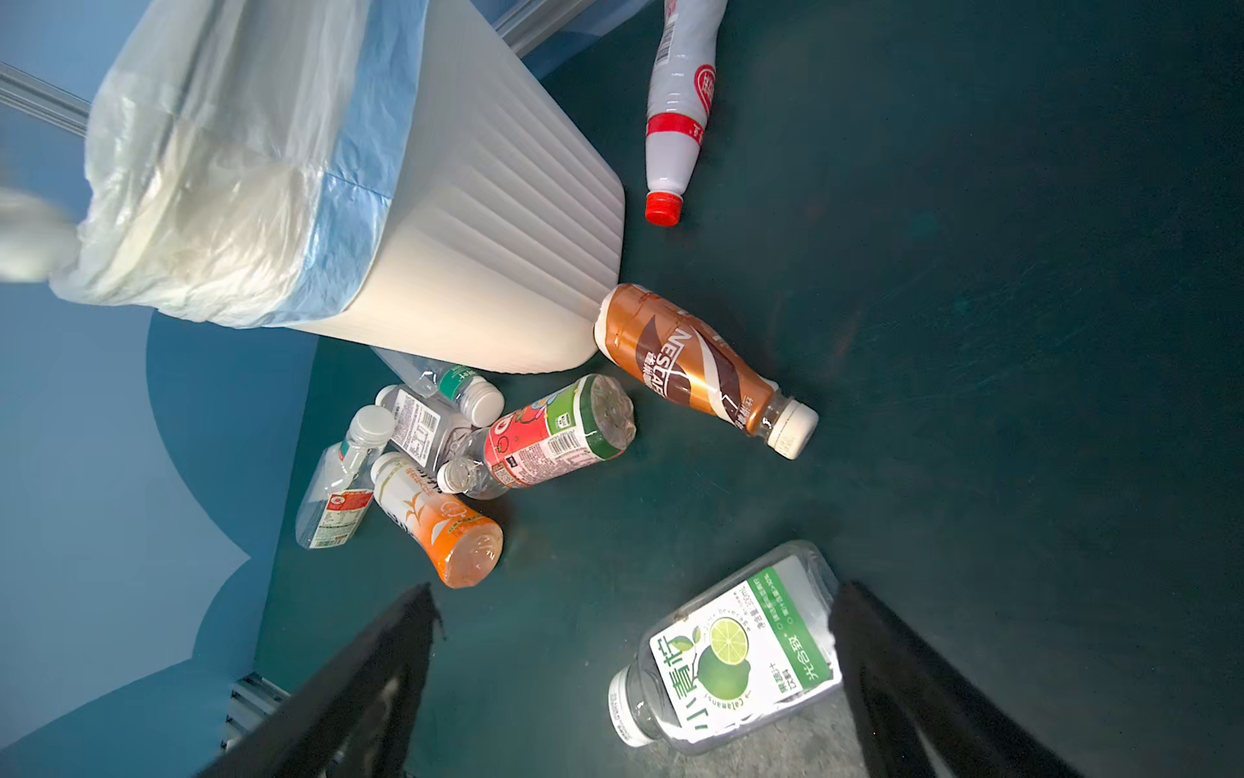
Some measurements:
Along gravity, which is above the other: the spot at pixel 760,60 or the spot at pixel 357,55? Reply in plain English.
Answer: Of the spot at pixel 760,60 and the spot at pixel 357,55, the spot at pixel 357,55 is higher.
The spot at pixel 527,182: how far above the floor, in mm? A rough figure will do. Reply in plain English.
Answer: Relative to the floor, the height of the spot at pixel 527,182 is 130 mm.
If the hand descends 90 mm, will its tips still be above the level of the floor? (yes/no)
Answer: yes
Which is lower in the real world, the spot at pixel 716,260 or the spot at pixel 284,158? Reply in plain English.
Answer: The one that's lower is the spot at pixel 716,260.
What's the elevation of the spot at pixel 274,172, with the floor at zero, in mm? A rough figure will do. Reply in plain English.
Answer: The spot at pixel 274,172 is 260 mm above the floor.
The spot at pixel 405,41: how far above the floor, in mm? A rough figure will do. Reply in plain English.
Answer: Relative to the floor, the height of the spot at pixel 405,41 is 232 mm.
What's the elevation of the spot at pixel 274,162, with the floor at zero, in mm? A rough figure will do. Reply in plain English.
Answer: Relative to the floor, the height of the spot at pixel 274,162 is 261 mm.
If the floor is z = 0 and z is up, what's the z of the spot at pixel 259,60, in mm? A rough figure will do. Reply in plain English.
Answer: The spot at pixel 259,60 is 275 mm above the floor.
